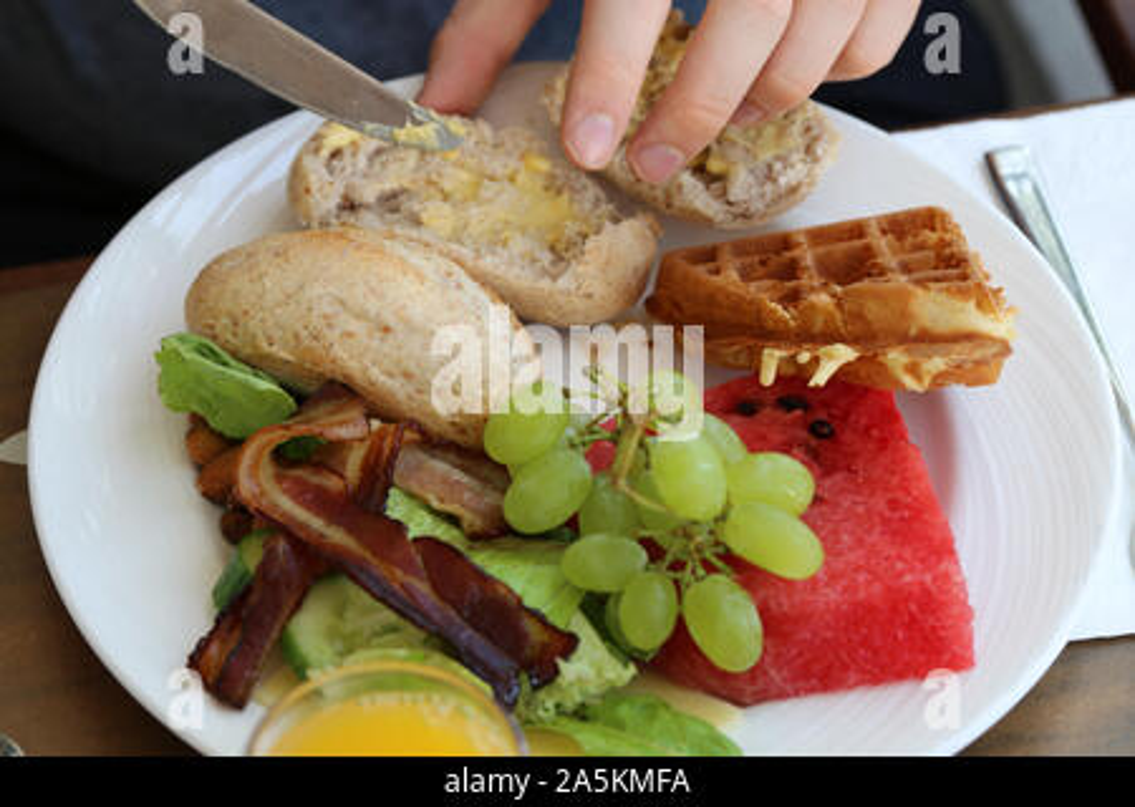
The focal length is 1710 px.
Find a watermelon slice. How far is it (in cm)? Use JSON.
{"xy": [863, 553], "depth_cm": 40.1}
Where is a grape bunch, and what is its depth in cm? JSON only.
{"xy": [657, 510], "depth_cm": 39.6}
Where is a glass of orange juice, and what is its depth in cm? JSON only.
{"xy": [389, 714], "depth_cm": 33.8}
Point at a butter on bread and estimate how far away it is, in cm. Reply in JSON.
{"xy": [488, 215], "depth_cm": 48.6}
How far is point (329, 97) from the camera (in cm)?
45.0
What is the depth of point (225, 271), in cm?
43.7
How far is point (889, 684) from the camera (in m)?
0.394
